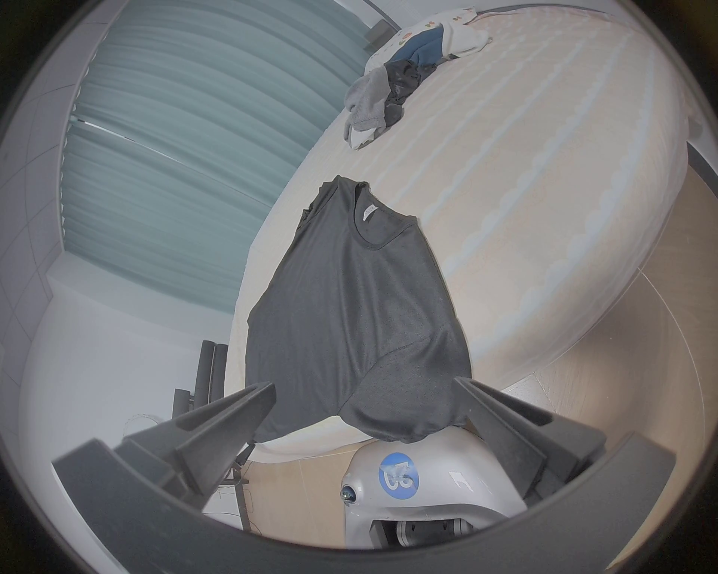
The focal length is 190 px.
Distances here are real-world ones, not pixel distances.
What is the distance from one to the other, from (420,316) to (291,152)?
5.560ft

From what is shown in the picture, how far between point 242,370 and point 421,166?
773 mm

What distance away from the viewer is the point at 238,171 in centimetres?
128.7

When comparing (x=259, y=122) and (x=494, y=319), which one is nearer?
(x=494, y=319)

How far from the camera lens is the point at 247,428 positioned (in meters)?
0.063

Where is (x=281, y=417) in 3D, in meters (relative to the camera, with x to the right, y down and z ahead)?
(-0.147, 0.244, 0.309)

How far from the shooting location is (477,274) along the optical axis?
15.7 cm

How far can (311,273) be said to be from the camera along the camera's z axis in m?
0.387

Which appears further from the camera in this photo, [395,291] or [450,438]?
[450,438]

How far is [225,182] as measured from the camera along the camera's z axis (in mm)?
1309

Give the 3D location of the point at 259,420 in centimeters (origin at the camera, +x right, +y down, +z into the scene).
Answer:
(-4.6, 6.1, 7.3)

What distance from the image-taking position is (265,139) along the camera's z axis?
1.184 meters

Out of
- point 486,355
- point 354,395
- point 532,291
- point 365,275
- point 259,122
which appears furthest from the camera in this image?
point 259,122

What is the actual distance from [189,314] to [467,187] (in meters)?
2.931

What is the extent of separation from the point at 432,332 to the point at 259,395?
14.5 cm

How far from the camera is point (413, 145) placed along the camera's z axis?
28.7cm

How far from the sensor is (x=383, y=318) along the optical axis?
215mm

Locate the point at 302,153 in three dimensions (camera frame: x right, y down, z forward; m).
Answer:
(-0.454, -1.084, 1.340)

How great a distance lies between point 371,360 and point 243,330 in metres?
0.730

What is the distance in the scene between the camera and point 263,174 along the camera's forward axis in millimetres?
1370

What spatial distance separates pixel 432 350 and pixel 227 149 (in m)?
1.856

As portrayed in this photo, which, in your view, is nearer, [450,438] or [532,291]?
[532,291]

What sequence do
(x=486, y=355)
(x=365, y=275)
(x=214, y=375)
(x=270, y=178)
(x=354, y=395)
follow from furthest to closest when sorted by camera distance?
(x=214, y=375) > (x=270, y=178) > (x=365, y=275) > (x=354, y=395) > (x=486, y=355)
